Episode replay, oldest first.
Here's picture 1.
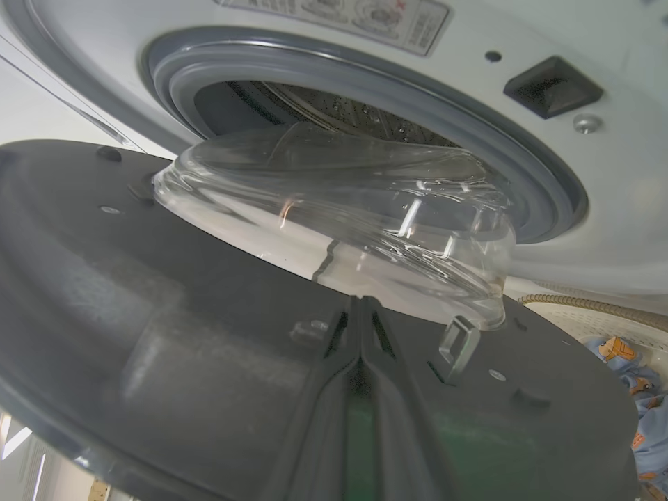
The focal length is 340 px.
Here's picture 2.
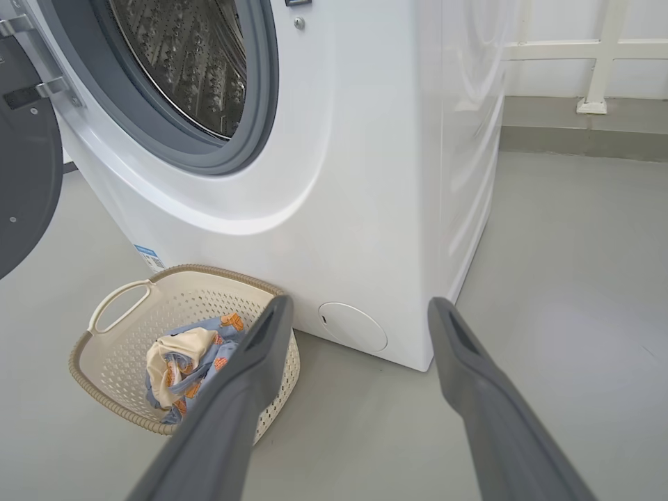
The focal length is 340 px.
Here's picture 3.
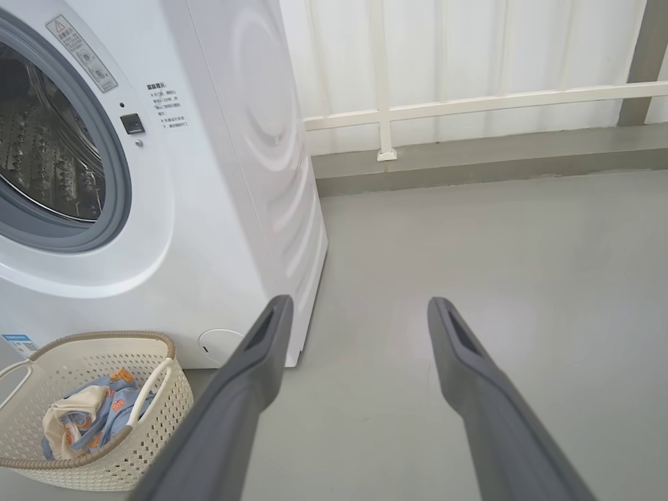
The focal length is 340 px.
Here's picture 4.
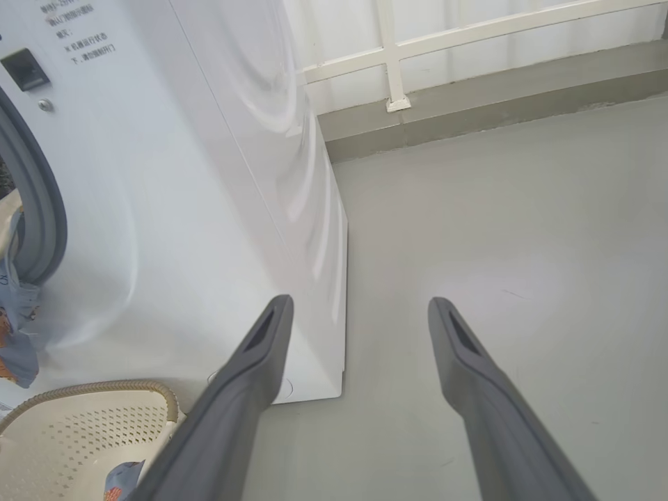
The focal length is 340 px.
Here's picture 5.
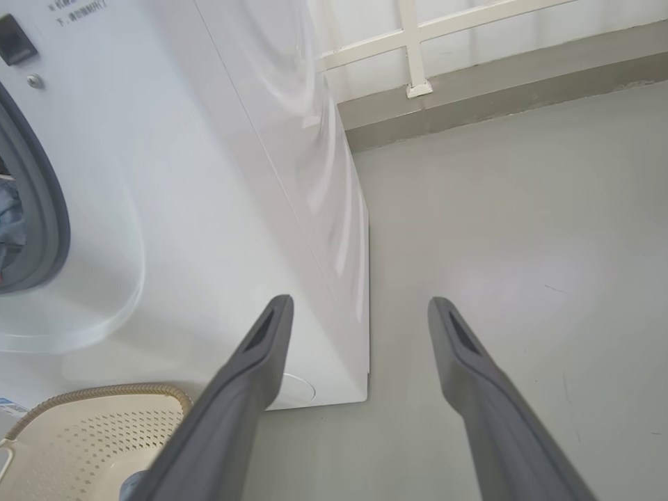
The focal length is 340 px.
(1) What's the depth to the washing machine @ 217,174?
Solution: 8.7 inches
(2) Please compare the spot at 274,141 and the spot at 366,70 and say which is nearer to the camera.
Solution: the spot at 274,141
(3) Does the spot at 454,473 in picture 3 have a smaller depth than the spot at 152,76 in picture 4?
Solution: no
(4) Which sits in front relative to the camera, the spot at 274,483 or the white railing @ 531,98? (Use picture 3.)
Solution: the spot at 274,483
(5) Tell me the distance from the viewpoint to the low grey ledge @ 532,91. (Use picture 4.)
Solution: 35.7 inches
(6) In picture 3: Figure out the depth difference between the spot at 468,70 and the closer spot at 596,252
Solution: 13.4 inches
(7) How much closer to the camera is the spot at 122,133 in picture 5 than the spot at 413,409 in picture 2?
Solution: 9.6 inches
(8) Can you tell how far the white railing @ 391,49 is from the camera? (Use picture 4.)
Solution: 36.9 inches
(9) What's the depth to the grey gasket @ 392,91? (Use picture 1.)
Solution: 5.1 inches
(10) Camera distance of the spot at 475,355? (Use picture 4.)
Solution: 3.3 inches
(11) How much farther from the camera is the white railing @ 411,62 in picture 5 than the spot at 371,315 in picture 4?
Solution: 13.9 inches
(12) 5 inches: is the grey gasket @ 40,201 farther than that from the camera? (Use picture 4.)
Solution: yes
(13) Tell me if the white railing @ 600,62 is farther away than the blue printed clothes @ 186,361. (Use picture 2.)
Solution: yes
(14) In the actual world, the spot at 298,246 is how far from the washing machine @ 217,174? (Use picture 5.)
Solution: 3.9 inches
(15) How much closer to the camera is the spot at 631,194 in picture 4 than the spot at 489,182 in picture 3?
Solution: 20.2 inches
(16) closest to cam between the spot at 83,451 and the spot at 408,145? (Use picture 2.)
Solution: the spot at 408,145
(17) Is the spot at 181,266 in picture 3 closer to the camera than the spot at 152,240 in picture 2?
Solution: yes
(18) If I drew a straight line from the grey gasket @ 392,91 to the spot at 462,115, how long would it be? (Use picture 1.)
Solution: 1.1 inches
